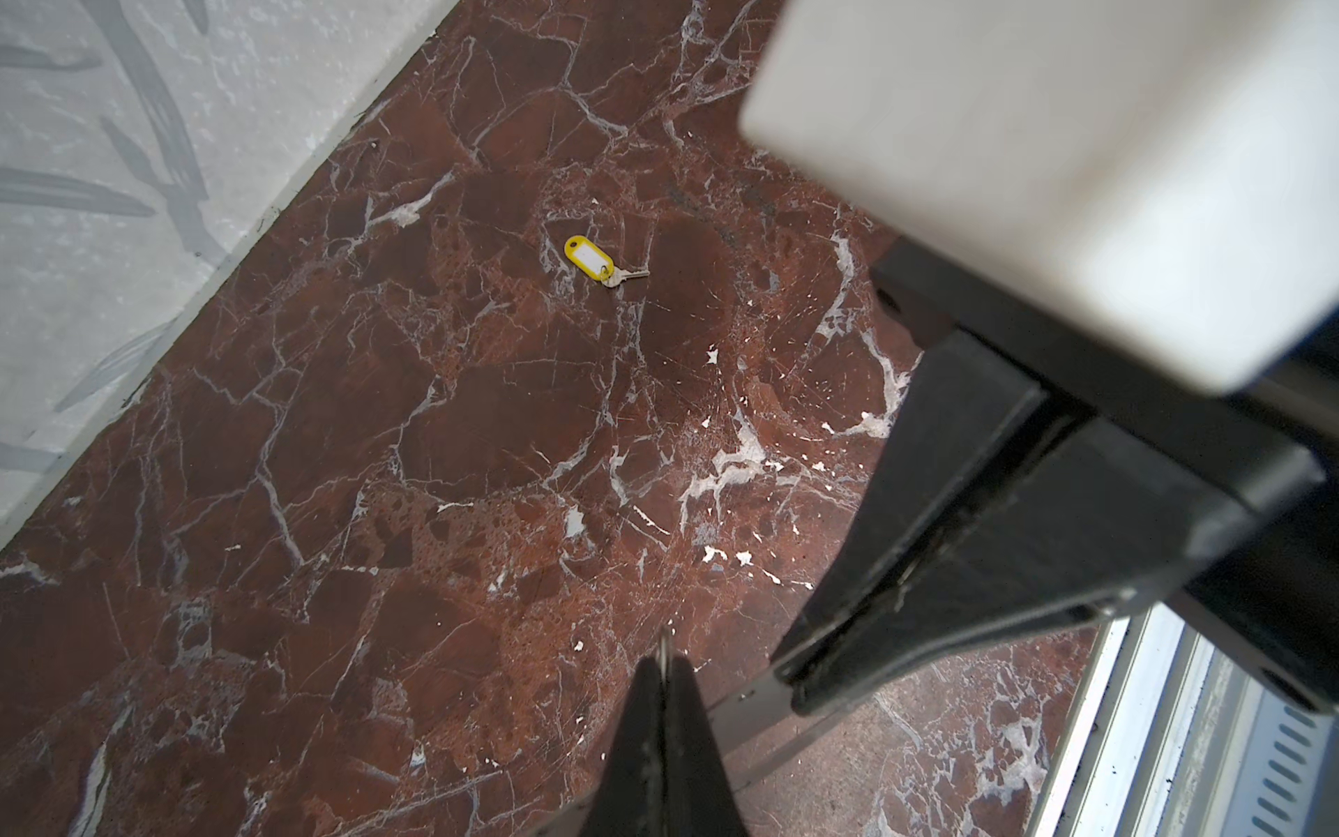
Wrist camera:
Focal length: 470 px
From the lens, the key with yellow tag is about 38.8 centimetres away.
